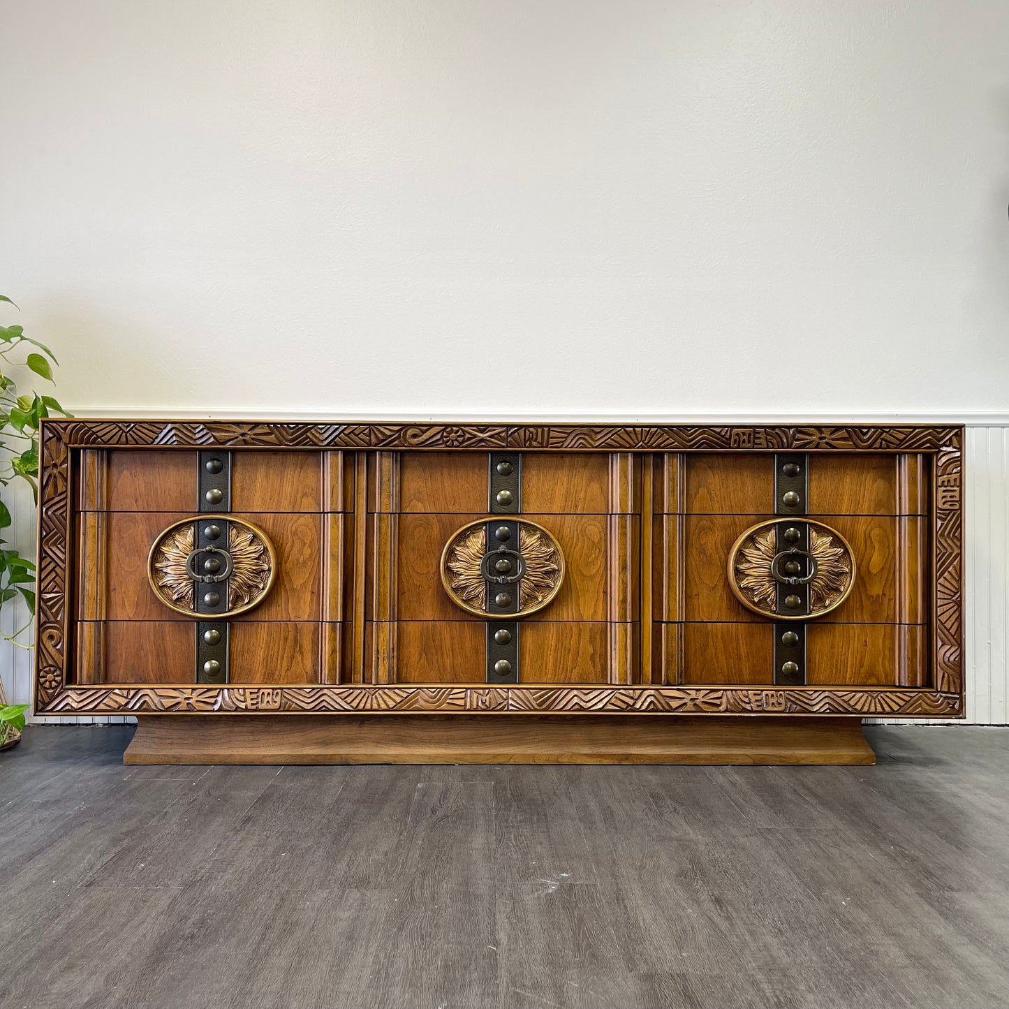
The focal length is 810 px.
### What's the z-distance of the carved floral medallion located at (190, 573) from the camera?
[A] 0.5 m [B] 1.7 m [C] 0.8 m [D] 1.2 m
[B] 1.7 m

### I'm checking: point (185, 514) further than 4.2 m from the camera?
[A] No [B] Yes
[A] No

### How far is the drawer front located at (253, 558) from where the picture was taken?
[A] 1.8 m [B] 3.2 m [C] 6.0 m [D] 11.0 m
[A] 1.8 m

